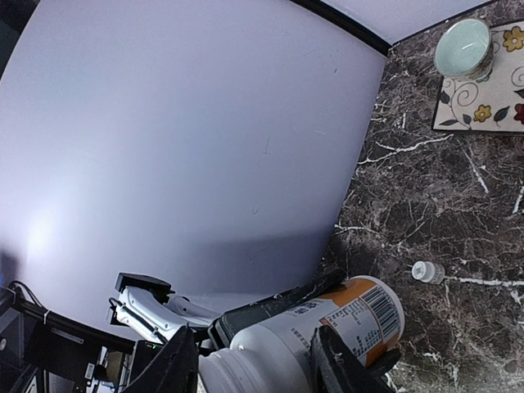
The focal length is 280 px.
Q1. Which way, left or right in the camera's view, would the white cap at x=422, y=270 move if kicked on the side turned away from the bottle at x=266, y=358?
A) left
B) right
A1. A

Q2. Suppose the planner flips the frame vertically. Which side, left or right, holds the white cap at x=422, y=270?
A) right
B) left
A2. A

